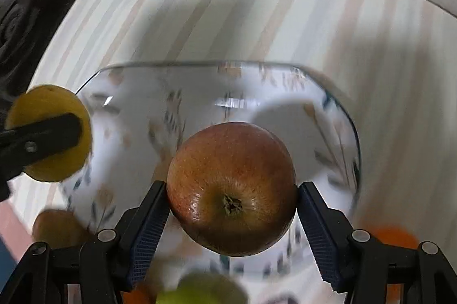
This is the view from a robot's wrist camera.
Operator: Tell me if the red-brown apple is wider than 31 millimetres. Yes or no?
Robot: yes
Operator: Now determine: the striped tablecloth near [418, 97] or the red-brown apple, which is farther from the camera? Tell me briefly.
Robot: That would be the striped tablecloth.
